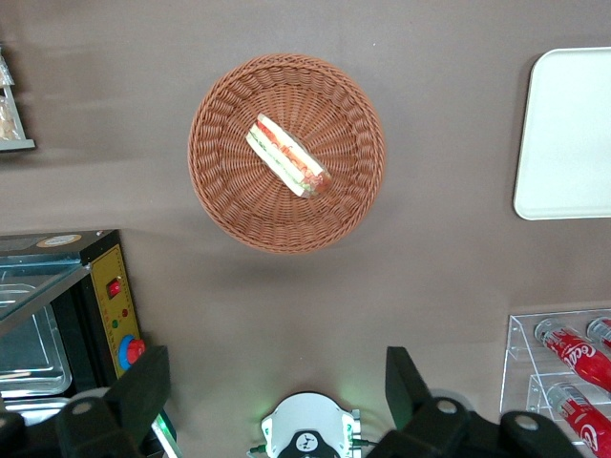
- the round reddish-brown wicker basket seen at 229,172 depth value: 60 cm
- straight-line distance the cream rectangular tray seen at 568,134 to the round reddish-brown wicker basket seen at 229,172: 55 cm
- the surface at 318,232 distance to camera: 60 cm
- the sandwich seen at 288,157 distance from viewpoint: 51 cm
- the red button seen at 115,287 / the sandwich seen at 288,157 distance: 37 cm
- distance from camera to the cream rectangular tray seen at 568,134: 59 cm
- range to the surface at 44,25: 54 cm
